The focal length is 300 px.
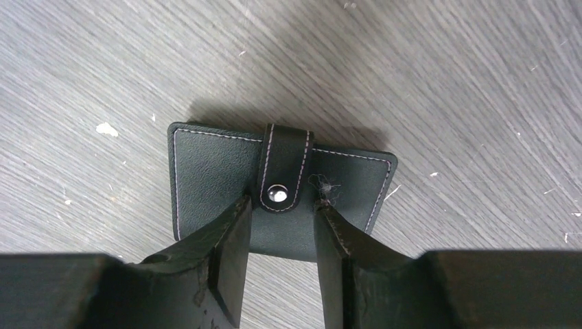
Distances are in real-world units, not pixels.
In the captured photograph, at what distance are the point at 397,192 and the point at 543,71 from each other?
82mm

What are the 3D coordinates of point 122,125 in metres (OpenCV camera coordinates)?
(-0.083, -0.022, 0.149)

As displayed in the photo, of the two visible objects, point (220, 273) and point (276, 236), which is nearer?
point (220, 273)

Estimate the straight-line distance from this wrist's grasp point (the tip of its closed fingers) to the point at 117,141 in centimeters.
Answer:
9.2

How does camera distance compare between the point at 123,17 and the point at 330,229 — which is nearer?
the point at 330,229

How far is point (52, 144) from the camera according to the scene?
15.7 centimetres

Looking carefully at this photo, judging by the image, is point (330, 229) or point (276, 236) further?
point (276, 236)

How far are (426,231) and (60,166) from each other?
8.39 inches

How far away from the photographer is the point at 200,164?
141 millimetres

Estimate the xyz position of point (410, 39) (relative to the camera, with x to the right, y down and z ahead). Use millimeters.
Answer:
(51, -53, 122)

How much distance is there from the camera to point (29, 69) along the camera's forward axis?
136 millimetres

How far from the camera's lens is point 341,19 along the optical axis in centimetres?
11.9

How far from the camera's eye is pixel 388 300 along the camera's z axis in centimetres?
5.0

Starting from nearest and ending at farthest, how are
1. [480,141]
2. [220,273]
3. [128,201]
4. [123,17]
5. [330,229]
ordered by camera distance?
[220,273] < [330,229] < [123,17] < [480,141] < [128,201]

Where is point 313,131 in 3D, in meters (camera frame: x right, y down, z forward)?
(0.013, -0.018, 0.146)

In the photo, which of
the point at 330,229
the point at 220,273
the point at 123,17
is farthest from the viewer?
the point at 123,17

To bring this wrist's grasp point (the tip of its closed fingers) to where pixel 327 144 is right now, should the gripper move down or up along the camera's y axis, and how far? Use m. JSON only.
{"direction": "up", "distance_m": 0.030}

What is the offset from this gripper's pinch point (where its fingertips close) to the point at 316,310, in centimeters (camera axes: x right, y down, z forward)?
(2.5, 8.8, 7.2)

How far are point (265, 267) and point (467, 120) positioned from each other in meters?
0.15

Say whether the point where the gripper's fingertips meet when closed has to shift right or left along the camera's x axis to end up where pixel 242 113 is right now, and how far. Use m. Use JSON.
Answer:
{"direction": "left", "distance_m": 0.018}

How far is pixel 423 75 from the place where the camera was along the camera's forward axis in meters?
0.13

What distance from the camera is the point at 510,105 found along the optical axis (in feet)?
0.44

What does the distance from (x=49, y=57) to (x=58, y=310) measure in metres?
0.15

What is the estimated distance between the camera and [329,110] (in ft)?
0.46

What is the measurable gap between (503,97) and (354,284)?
123 mm

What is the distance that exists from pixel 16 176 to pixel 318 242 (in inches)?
6.96

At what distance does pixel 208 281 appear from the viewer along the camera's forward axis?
0.226 ft
